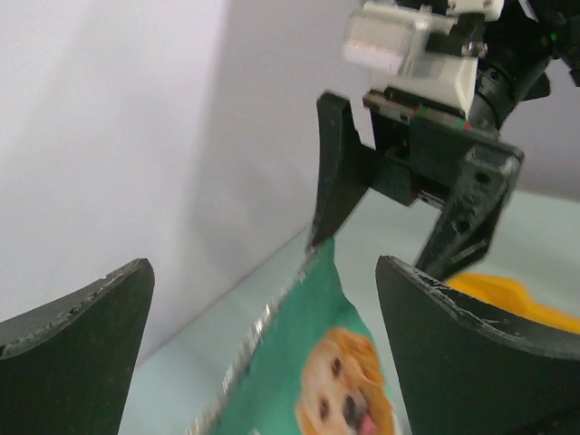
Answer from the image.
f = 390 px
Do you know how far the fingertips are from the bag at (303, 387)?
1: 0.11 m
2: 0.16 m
2
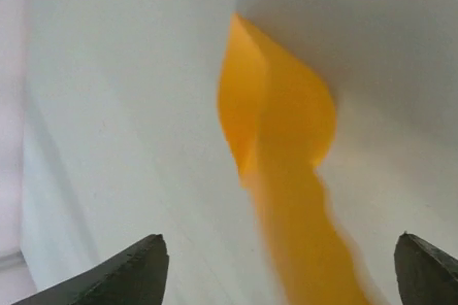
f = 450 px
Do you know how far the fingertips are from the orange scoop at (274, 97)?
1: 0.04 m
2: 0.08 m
2
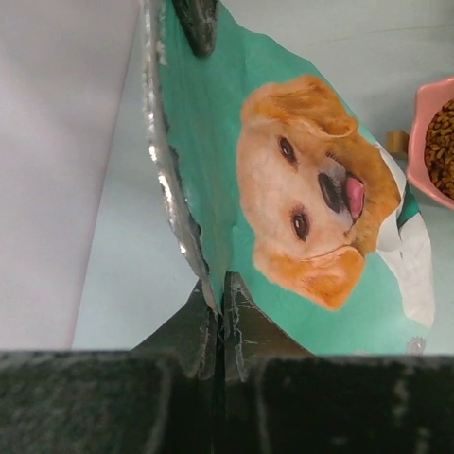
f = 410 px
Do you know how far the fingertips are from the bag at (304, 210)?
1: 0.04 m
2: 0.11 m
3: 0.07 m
3
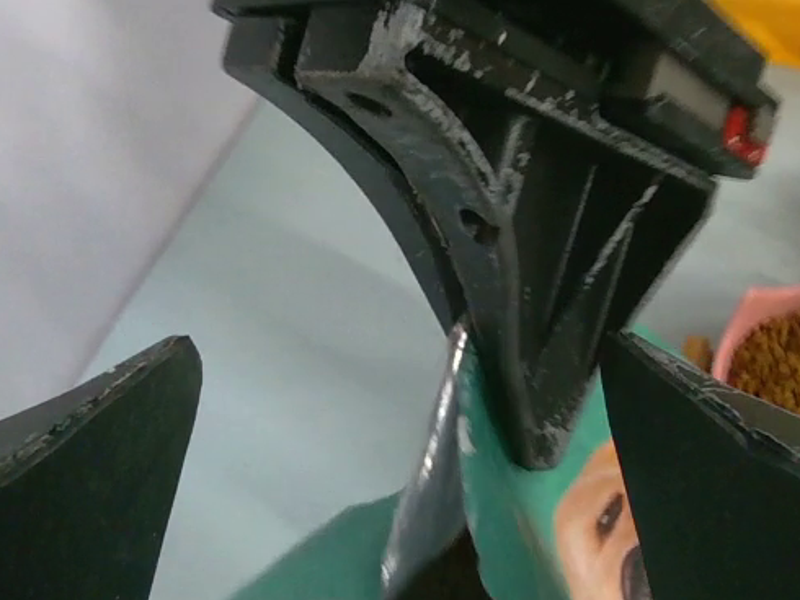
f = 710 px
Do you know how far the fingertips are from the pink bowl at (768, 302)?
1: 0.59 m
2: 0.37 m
2
